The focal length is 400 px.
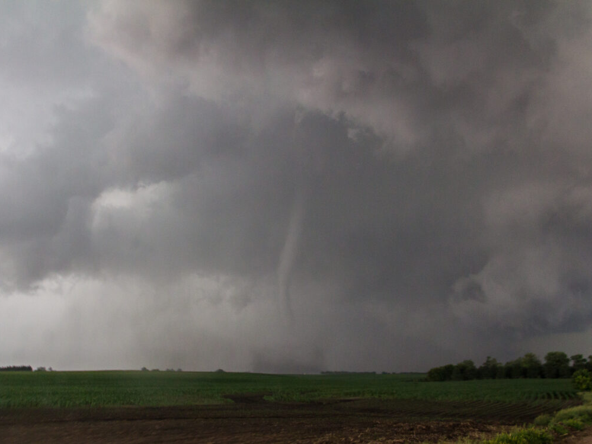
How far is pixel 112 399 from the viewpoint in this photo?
1728 inches

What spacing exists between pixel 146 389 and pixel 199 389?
953cm

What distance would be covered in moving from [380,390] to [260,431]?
181 ft

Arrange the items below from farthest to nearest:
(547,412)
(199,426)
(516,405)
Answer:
(516,405) > (547,412) > (199,426)

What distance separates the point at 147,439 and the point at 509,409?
3664 centimetres

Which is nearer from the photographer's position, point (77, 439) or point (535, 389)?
point (77, 439)

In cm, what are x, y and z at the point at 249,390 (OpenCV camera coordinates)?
(-844, 3048, 7128)

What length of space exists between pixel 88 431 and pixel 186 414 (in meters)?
9.99

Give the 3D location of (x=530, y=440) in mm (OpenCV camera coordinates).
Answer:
(9379, 8790, 15806)

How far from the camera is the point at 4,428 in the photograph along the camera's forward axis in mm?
26020

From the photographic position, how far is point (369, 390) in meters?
70.3

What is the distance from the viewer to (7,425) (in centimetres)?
2719

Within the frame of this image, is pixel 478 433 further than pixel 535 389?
No

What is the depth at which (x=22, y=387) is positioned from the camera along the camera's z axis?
57.1 m

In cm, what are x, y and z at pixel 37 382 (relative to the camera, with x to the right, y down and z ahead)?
(-4522, 2817, 6912)

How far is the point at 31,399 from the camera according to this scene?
40030 millimetres

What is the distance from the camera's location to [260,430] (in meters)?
24.8

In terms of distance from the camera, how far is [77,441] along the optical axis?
21100mm

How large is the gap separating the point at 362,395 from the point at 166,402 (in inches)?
1228

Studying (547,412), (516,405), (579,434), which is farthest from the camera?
(516,405)

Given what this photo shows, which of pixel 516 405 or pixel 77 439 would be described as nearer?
pixel 77 439

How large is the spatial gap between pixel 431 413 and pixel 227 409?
19.2m

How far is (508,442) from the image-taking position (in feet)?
48.4
